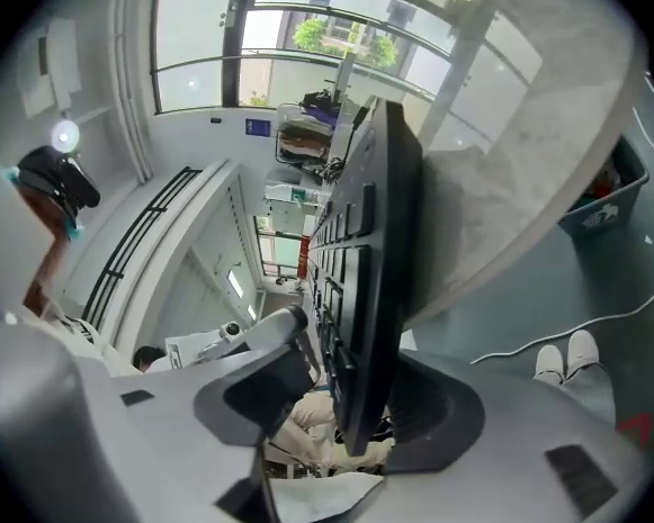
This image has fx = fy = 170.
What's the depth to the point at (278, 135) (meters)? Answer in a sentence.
Looking through the camera, the point at (278, 135) is about 2.30 m away.
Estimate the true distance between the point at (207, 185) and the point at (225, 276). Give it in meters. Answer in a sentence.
Taking depth into account, the point at (207, 185) and the point at (225, 276) are 1.96 m apart.
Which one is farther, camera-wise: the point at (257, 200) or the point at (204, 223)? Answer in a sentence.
Seen from the camera, of the point at (257, 200) and the point at (204, 223) the further one is the point at (257, 200).
